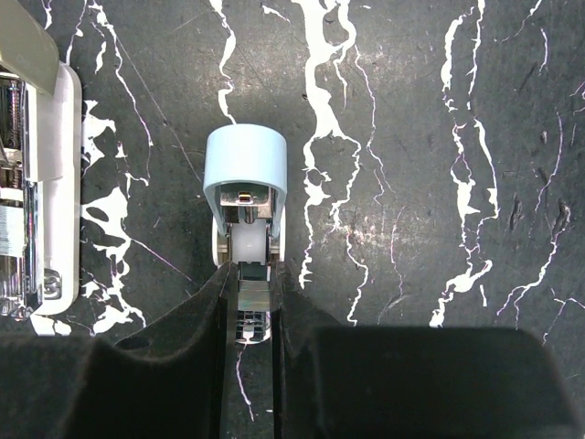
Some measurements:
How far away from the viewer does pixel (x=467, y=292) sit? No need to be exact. About 187 mm.
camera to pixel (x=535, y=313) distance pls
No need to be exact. About 192 mm.
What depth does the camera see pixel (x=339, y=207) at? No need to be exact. About 173 mm.
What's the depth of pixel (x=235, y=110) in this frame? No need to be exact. About 160 mm.
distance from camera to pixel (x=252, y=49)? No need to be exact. About 155 mm.
